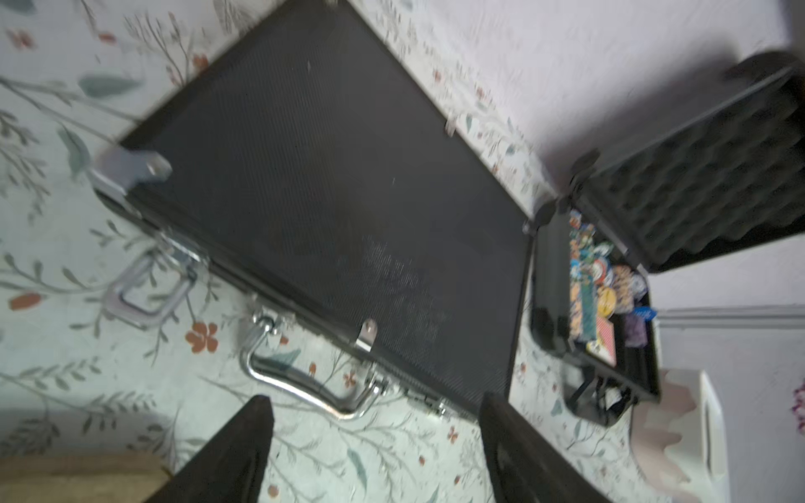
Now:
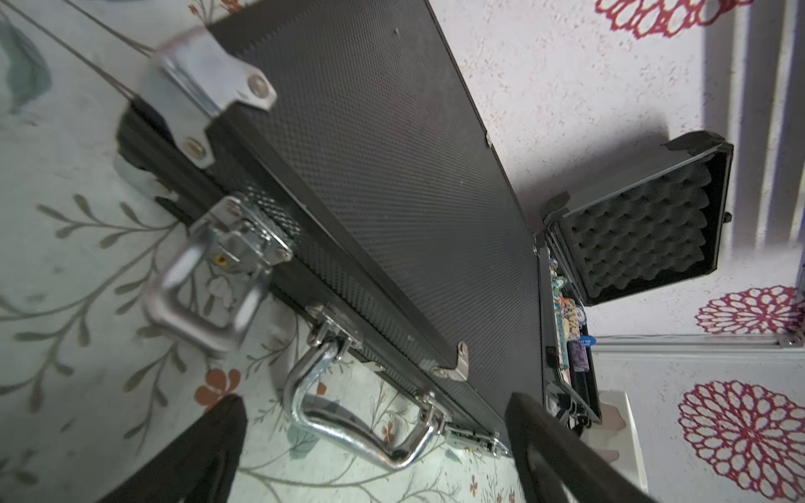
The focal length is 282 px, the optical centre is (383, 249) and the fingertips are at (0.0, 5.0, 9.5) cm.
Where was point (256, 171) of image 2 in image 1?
[167, 217]
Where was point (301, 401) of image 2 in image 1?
[249, 361]
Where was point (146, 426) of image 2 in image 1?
[156, 352]
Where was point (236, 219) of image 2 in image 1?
[165, 244]
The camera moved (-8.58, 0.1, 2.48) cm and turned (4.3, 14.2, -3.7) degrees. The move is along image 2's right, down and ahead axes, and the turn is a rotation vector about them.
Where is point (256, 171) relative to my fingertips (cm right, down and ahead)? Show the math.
In image 1: (167, 217)
Lens distortion: small
Corrected for the turn = (167, 217) rotated by (-4.3, -14.2, 3.7) degrees = (33, 212)
Disparity in x = 33 - 256 = -223 px
Pixels from centre = 33 - 383 = -350 px
Depth = (focal length * move right - pixels from centre * move ahead) / disparity = (282 * (-8.58) - (-350) * 2.48) / (-223) = (-2419.56 - (-868)) / (-223) = -1551.56 / (-223) = 7.0 cm
Right of the camera = (x - centre x) * depth / focal length = (256 - 383) * 7.0 / 282 = -3.2 cm
Down from the camera = (y - centre y) * depth / focal length = (171 - 249) * 7.0 / 282 = -1.9 cm
From the fingertips = (right, down, depth) - fingertips = (-3.2, -1.9, 7.0) - (0.0, 5.0, 9.5) = (-3.2, -6.9, -2.5) cm
Between the fingers? no
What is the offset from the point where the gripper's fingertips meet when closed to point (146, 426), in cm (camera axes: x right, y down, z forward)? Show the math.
In image 1: (156, 352)
Lens distortion: small
Corrected for the turn = (156, 352) rotated by (-4.3, -14.2, 3.7) degrees = (-15, 390)
Disparity in x = -15 - 146 = -161 px
Pixels from centre = -15 - 383 = -398 px
Depth = (focal length * move right - pixels from centre * move ahead) / disparity = (282 * (-8.58) - (-398) * 2.48) / (-161) = (-2419.56 - (-987.04)) / (-161) = -1432.52 / (-161) = 8.9 cm
Right of the camera ≈ -7.4 cm
Down from the camera ≈ 5.3 cm
From the fingertips = (right, down, depth) - fingertips = (-7.4, 5.3, 8.9) - (0.0, 5.0, 9.5) = (-7.4, 0.3, -0.6) cm
Between the fingers? no
